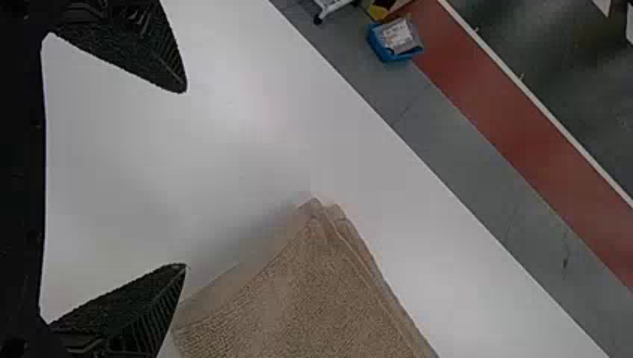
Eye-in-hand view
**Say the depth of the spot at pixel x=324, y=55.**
Around 161.3 centimeters.

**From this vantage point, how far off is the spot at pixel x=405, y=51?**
Around 182.8 centimeters.

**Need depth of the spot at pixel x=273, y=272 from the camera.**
Around 25.0 centimeters.

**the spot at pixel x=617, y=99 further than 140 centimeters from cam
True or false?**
True.

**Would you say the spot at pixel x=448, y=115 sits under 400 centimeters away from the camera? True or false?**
True.

